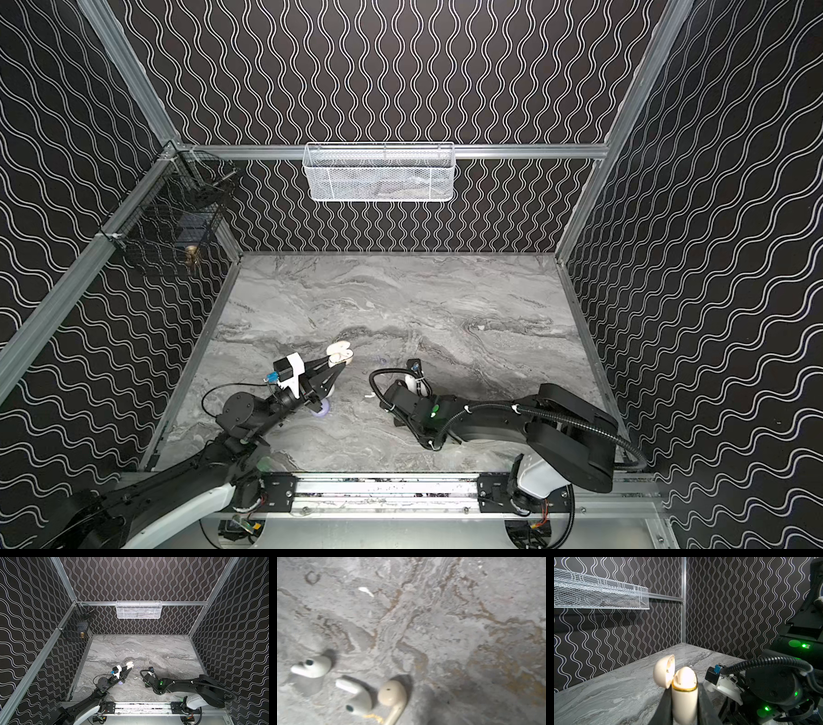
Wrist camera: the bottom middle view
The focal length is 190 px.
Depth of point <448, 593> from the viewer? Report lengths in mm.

Estimated at 129 millimetres.

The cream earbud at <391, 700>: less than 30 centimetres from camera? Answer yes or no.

yes

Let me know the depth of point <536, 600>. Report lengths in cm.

Point <536, 600> sits about 11.2 centimetres away.

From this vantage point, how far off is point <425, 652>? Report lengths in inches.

About 5.0 inches.

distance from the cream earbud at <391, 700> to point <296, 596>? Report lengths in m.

Close to 0.115 metres.

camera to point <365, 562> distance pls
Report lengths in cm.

It's about 15.1 centimetres away.

